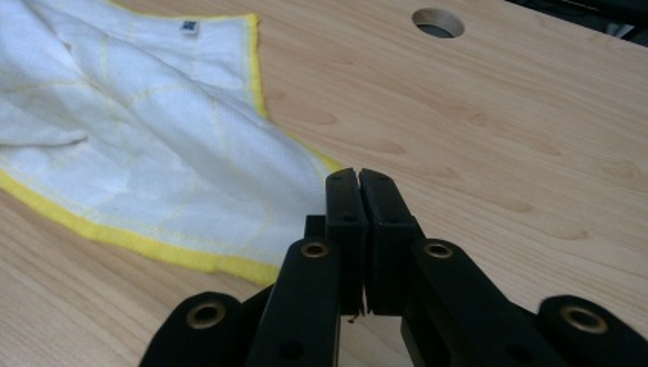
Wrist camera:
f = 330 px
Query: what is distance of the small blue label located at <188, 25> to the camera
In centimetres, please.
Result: About 27.1 centimetres
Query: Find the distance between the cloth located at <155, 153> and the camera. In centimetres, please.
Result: About 19.1 centimetres
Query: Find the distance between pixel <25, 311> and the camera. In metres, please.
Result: About 0.146 metres
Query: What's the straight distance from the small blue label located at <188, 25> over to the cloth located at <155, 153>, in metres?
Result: About 0.139 metres
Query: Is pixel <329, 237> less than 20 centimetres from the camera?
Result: Yes
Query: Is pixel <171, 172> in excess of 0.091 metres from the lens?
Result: Yes
